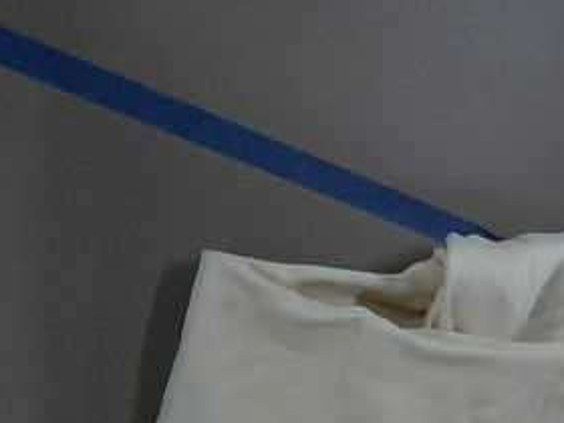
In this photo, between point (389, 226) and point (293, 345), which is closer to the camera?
point (293, 345)

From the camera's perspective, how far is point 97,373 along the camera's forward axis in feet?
0.912

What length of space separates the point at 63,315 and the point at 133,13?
88 millimetres

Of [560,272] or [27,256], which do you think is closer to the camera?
[27,256]

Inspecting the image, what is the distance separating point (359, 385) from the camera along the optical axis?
0.280 m

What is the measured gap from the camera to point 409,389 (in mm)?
285

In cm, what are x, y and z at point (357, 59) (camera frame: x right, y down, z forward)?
(2.4, -4.8, 29.5)

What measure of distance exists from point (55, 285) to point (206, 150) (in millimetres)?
56

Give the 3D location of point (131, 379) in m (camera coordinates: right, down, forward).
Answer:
(-0.042, 0.048, 0.280)

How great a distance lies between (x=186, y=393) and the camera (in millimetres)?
274

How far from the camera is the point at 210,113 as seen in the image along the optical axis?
0.930ft

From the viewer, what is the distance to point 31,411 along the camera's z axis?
0.898 ft

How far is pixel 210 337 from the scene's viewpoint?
10.79 inches

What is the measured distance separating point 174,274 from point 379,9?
10.5cm

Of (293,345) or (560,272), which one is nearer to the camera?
(293,345)

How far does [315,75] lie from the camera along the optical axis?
0.291 m

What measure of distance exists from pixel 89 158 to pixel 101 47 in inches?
1.26

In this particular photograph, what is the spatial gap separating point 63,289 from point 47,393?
0.029 metres

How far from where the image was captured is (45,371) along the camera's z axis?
0.900 feet

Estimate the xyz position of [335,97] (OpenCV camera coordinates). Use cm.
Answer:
(1.7, -3.6, 29.3)

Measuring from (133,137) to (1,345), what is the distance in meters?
0.067
